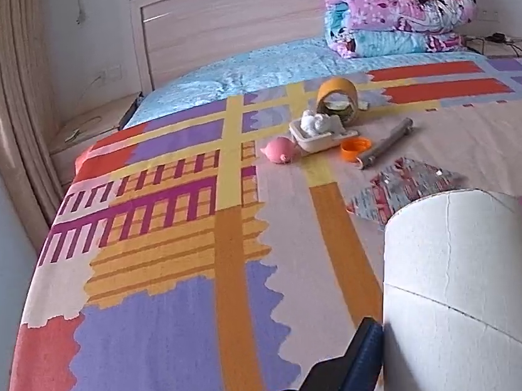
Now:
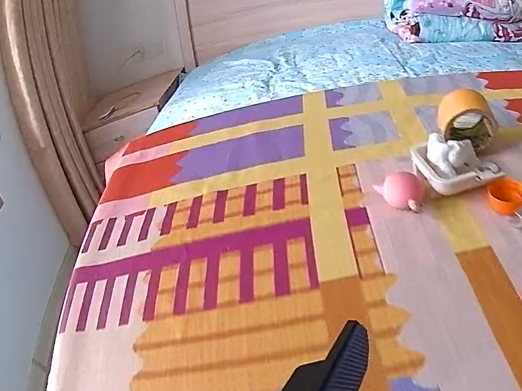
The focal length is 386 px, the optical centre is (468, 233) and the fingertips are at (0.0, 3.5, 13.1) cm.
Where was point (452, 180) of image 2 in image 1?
[313, 139]
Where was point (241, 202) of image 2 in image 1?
[173, 170]
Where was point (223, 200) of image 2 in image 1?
[161, 171]
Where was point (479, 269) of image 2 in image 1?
[323, 196]
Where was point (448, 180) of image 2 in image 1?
[309, 139]
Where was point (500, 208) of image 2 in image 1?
[347, 156]
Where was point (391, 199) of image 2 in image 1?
[270, 156]
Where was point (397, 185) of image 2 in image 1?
[274, 146]
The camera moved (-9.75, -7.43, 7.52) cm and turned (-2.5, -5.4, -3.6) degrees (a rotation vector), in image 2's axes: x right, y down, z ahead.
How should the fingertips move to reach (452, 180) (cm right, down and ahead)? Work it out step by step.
In image 1: (313, 139)
Lens distortion: too large to triangulate
Depth by eye ≈ 27.1 cm
Right of the camera = (x - centre x) × depth / focal length = (452 - 468) × 27.1 / 386 = -1.1 cm
Down from the camera = (y - centre y) × depth / focal length = (180 - 233) × 27.1 / 386 = -3.7 cm
Offset = (right, down, depth) - fingertips = (-1.1, -3.7, 27.1) - (0.0, 3.5, 13.1) = (-1.1, -7.2, 14.0) cm
Is that point where the fingertips would close? no
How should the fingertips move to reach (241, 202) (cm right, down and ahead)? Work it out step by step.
In image 1: (173, 170)
Lens distortion: too large to triangulate
Depth by eye ≈ 26.4 cm
Right of the camera ≈ -17.8 cm
Down from the camera ≈ -2.4 cm
Offset = (right, down, depth) - fingertips = (-17.8, -2.4, 26.4) - (0.0, 3.5, 13.1) = (-17.8, -5.9, 13.3) cm
Is that point where the fingertips would close? no
